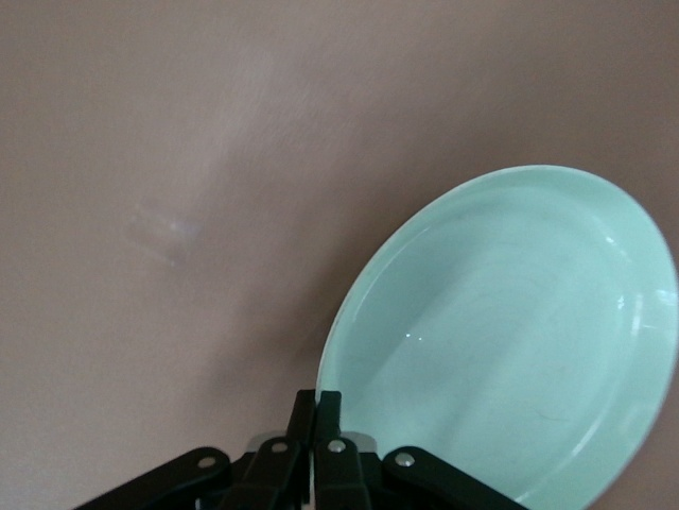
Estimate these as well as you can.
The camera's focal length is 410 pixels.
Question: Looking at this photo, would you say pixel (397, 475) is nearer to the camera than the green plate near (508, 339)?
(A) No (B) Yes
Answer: (B)

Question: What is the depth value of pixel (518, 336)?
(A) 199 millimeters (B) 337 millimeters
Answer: (A)

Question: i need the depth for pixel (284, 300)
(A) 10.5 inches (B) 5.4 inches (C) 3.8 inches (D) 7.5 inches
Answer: (D)

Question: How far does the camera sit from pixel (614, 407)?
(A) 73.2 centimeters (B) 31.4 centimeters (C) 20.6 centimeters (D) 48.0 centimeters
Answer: (C)

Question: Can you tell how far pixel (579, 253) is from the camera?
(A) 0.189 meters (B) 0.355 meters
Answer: (A)

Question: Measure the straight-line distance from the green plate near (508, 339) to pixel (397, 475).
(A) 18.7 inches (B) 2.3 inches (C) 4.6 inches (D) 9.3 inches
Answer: (C)

